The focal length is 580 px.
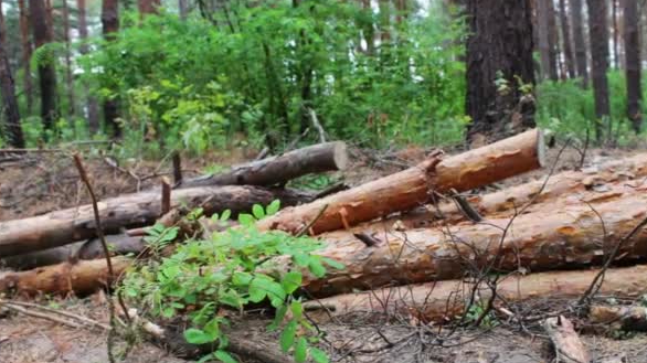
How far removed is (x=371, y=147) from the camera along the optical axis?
6.94m

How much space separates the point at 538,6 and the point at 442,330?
19.1m

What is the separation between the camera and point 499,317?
3016mm

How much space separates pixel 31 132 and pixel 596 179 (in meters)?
8.24

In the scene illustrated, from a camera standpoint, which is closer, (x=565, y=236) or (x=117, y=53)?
(x=565, y=236)

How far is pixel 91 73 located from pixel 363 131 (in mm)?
4132

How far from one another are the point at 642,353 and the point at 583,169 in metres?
2.10

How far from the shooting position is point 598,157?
6068mm

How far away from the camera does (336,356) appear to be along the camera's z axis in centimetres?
284

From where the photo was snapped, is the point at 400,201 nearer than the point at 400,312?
No

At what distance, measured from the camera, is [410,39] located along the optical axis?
7.91 m

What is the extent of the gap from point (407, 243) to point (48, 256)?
9.02 feet

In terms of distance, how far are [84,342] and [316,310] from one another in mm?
1275

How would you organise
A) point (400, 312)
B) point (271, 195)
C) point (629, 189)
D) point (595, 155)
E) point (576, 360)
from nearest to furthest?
point (576, 360) < point (400, 312) < point (629, 189) < point (271, 195) < point (595, 155)

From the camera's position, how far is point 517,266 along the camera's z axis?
3292mm

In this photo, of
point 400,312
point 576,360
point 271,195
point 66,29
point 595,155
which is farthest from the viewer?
point 66,29

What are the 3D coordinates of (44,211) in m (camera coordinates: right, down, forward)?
(-2.60, 0.28, 5.40)

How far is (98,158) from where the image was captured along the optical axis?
6.66m

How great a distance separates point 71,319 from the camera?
3.41 metres

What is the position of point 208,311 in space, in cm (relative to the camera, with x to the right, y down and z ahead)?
(-52, 59, 264)

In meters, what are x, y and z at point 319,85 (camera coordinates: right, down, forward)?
(-0.05, -1.32, 8.01)

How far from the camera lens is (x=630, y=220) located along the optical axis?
10.7ft
